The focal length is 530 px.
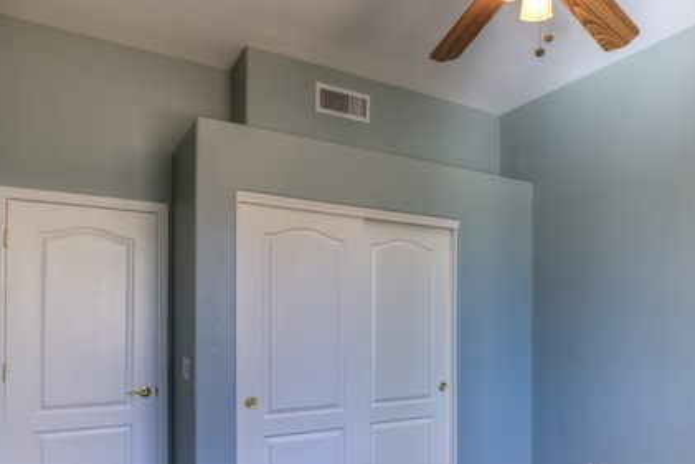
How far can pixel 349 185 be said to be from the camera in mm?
3448

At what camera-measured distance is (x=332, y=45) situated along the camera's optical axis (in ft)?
11.9

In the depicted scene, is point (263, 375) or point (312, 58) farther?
point (312, 58)

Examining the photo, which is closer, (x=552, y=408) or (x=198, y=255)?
(x=198, y=255)

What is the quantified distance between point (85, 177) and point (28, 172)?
28 cm

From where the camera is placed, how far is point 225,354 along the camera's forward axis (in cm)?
300

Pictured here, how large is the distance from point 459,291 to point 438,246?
1.18 ft

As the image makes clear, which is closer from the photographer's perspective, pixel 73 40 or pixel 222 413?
pixel 222 413

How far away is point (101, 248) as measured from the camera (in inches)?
138

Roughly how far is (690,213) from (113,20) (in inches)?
143

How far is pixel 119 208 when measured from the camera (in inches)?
141

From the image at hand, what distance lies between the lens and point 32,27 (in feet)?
11.5

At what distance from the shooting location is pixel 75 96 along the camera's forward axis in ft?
11.7

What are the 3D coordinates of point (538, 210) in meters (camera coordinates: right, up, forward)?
(1.51, 0.17, 4.03)

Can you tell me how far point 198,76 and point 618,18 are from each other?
278 centimetres

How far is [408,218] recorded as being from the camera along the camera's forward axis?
3651 millimetres

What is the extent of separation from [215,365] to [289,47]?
2103mm

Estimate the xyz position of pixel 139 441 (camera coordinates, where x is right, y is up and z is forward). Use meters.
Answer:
(-1.30, -1.34, 3.44)

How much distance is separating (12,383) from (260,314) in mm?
1459

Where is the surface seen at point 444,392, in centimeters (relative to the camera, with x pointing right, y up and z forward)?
(71, -116, 368)

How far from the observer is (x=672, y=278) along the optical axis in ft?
9.89
